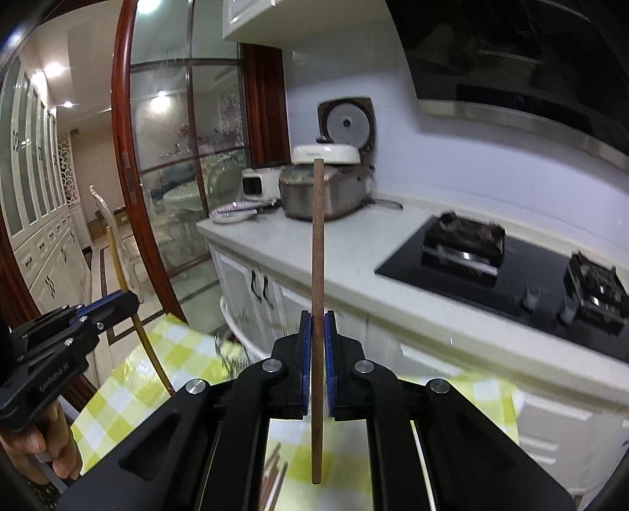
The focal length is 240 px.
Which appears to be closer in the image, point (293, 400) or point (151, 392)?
point (293, 400)

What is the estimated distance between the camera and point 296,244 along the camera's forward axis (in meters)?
0.666

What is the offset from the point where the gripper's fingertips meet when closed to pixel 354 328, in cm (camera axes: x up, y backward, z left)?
(-12.6, -42.3, -8.9)

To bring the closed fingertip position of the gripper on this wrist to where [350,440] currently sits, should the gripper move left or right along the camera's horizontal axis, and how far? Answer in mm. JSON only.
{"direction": "right", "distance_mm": 50}

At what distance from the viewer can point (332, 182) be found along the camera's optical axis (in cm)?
72.2

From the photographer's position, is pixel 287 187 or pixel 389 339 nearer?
pixel 389 339

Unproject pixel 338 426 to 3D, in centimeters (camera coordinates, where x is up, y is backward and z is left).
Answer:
(-25.7, -31.0, -3.4)

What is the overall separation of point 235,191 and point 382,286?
3.355 feet

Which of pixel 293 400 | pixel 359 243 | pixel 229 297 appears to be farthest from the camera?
pixel 229 297

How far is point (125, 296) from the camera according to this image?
135mm

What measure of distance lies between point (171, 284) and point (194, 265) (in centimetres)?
15.6

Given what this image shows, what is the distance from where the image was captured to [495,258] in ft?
1.457

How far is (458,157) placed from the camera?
70.0 cm

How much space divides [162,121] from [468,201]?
1282mm

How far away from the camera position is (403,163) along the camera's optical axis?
852mm

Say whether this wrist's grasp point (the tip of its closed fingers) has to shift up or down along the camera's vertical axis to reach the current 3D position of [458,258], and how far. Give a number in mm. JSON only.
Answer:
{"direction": "up", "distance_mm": 40}

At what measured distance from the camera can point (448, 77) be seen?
48.1 centimetres

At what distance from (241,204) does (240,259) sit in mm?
267

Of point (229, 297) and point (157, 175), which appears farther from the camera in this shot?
point (229, 297)

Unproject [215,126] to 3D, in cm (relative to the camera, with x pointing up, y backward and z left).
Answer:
(64.9, -97.8, 49.3)

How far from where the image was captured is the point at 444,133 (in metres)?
0.690

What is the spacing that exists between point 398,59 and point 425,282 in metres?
0.828

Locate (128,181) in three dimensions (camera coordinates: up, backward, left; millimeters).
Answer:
(319, -726, 764)

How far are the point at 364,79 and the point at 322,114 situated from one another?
9.28 inches

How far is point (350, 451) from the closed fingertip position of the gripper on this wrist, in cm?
28.3

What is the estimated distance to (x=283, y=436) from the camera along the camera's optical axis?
0.975 ft

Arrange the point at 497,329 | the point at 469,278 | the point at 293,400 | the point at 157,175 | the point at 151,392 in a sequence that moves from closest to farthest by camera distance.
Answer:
the point at 293,400, the point at 497,329, the point at 151,392, the point at 469,278, the point at 157,175
